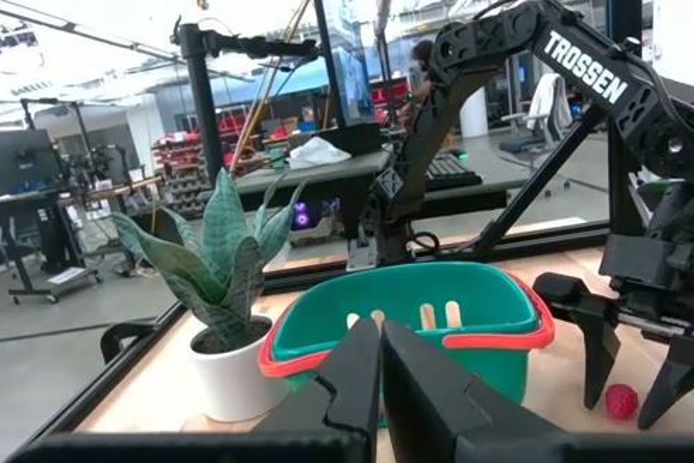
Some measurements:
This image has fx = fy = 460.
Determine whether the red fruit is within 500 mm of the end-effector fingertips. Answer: yes
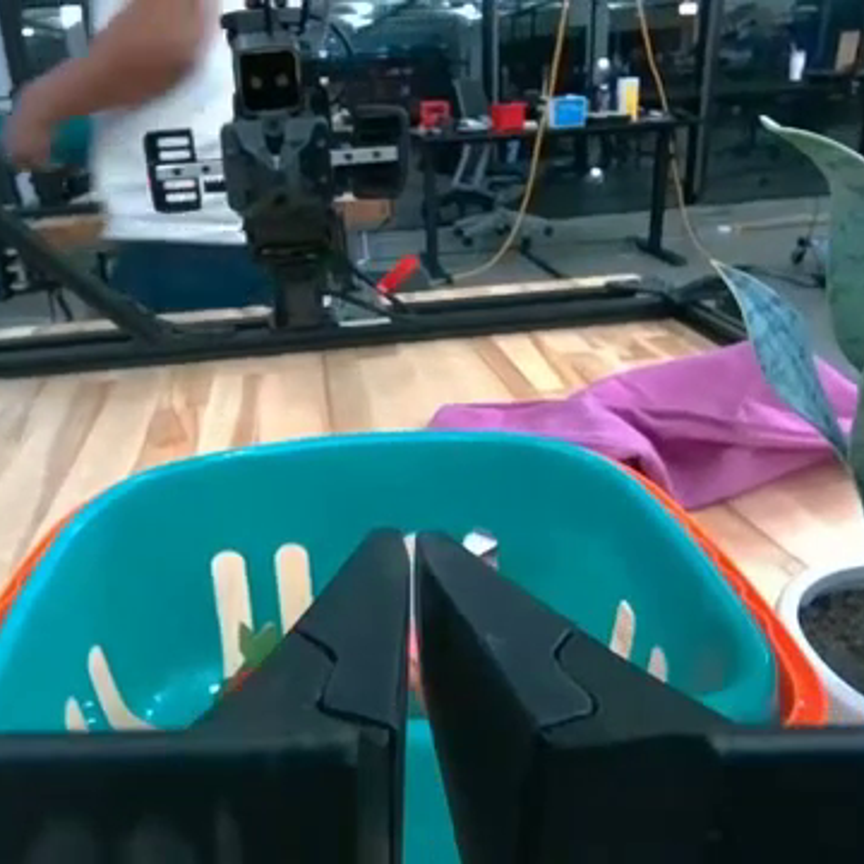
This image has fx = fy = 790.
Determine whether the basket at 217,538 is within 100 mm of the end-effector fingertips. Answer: no
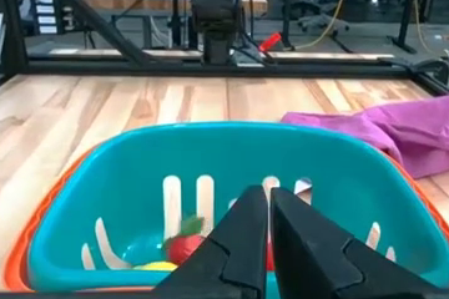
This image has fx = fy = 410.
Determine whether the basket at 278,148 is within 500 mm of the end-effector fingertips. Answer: yes
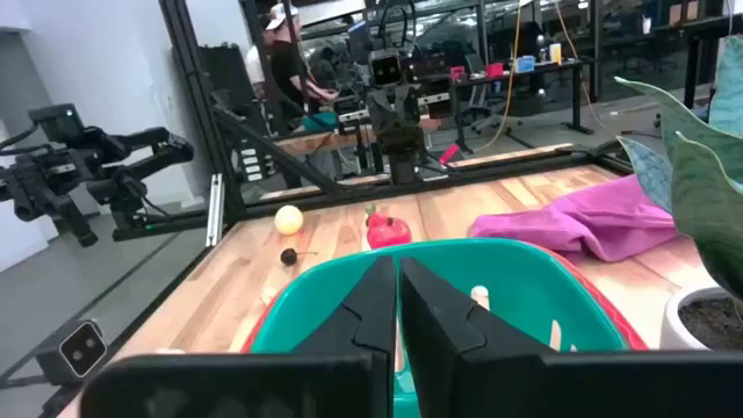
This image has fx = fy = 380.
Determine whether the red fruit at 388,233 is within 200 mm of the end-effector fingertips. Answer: no
